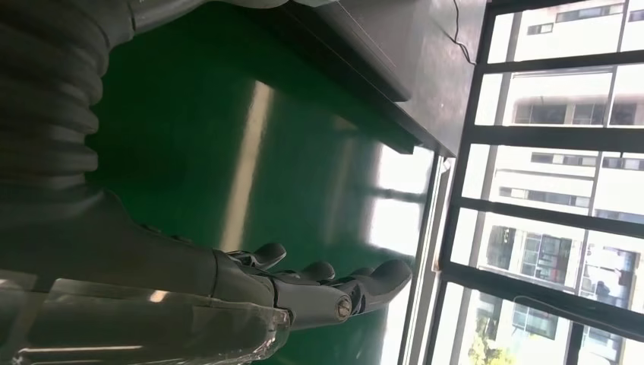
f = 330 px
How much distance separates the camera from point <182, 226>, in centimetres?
Estimated at 28.2 cm.
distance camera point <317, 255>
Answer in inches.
The camera is 17.9 in from point <317, 255>.
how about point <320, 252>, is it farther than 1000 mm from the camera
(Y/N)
N
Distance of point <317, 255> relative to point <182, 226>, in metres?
Estimated: 0.216 m.
